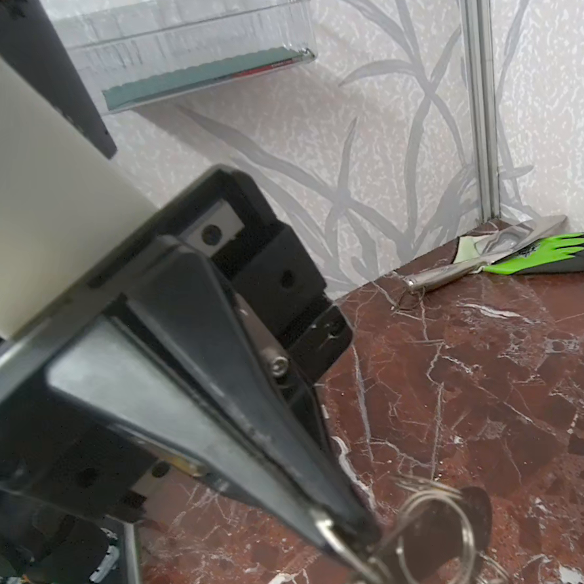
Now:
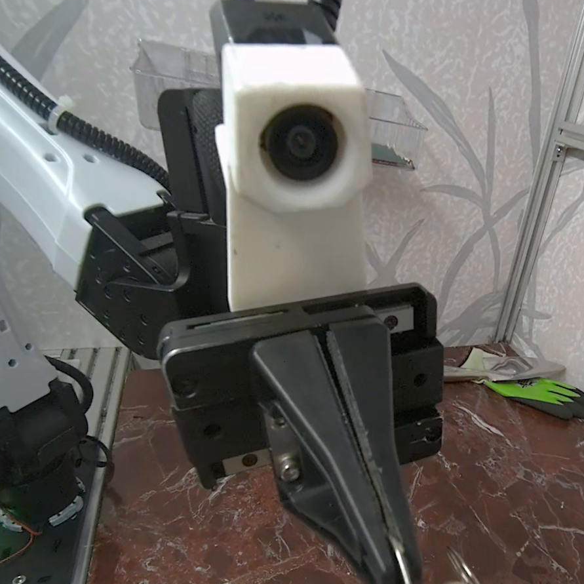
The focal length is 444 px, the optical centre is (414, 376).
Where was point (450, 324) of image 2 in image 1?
[430, 224]
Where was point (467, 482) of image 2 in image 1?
[495, 379]
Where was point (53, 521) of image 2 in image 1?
[95, 579]
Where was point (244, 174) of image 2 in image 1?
moved
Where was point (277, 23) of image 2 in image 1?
moved
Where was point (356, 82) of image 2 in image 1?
moved
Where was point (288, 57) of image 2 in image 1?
out of view
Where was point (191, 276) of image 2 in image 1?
moved
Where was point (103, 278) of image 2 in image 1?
moved
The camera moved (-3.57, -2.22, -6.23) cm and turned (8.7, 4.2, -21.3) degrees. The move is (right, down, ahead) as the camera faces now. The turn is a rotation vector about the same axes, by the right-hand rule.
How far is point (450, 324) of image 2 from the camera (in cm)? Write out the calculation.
Same point in image 1: (430, 224)
Lens distortion: small, but non-square pixels can throw off triangulation
Estimated depth ≈ 95.4 cm
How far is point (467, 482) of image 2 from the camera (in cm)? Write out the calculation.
Same point in image 1: (495, 379)
Lens distortion: small, but non-square pixels can throw off triangulation
Estimated depth ≈ 60.9 cm
